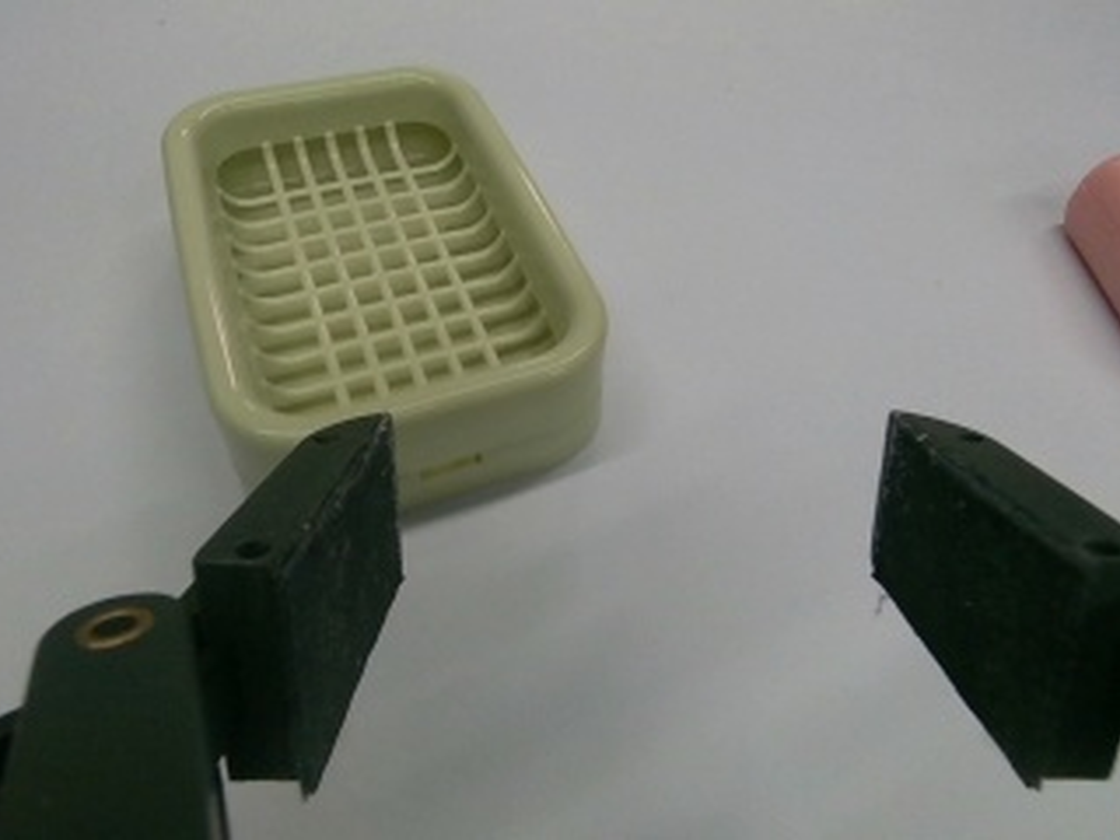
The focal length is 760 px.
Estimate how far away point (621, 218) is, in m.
0.237
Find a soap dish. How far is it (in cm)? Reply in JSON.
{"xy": [386, 281], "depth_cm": 19.0}
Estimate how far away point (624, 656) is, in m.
0.156
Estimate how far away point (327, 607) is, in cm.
7.7
